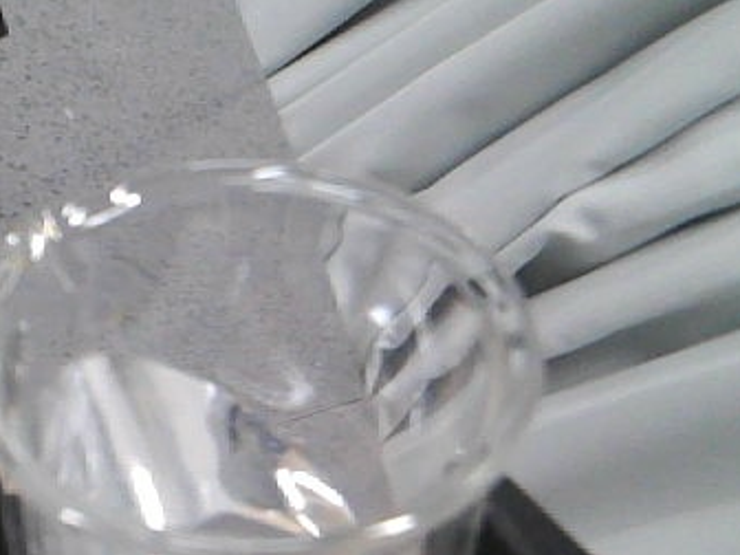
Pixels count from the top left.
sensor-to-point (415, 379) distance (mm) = 107
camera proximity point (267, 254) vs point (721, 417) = point (267, 254)
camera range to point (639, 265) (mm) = 534
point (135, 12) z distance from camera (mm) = 542
